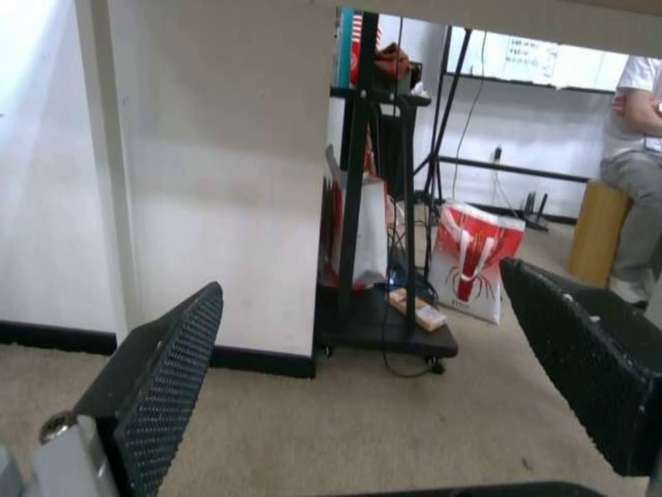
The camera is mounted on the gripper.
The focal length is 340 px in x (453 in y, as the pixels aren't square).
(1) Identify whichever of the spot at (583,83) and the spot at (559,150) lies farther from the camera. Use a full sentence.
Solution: Between the spot at (583,83) and the spot at (559,150), the more distant from the lens is the spot at (559,150).
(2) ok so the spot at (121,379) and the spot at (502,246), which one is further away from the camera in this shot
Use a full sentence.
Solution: Of the spot at (121,379) and the spot at (502,246), the more remote from the camera is the spot at (502,246).
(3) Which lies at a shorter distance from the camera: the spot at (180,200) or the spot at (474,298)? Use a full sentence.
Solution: Weighing the spot at (180,200) against the spot at (474,298) for camera distance, the nearer is the spot at (180,200).
